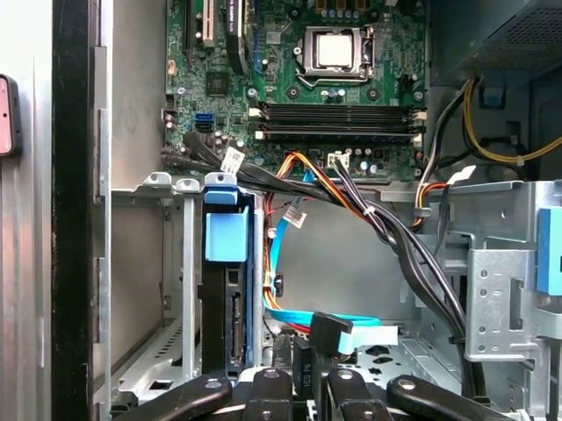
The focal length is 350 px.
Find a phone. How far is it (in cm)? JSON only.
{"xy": [10, 118], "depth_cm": 32.9}
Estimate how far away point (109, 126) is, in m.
0.176
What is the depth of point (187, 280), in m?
0.191
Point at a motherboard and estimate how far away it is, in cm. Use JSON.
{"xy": [319, 78], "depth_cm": 32.5}
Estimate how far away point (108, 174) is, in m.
0.177
